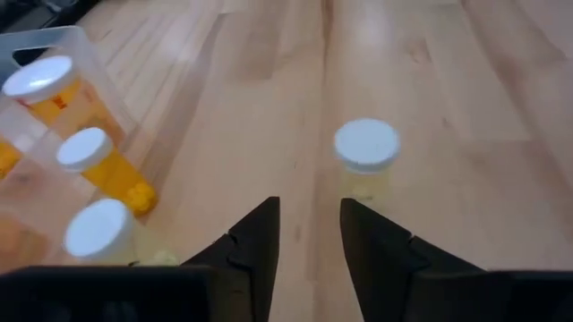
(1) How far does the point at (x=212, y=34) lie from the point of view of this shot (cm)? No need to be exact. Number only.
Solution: 35
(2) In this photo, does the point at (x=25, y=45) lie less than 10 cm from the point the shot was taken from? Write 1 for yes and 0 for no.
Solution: 0
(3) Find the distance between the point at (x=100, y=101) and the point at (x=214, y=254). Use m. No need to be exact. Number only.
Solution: 0.21
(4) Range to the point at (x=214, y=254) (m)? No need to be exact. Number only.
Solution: 0.06
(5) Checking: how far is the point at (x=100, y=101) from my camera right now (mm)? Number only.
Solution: 220
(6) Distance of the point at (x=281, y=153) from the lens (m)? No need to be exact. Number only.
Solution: 0.21
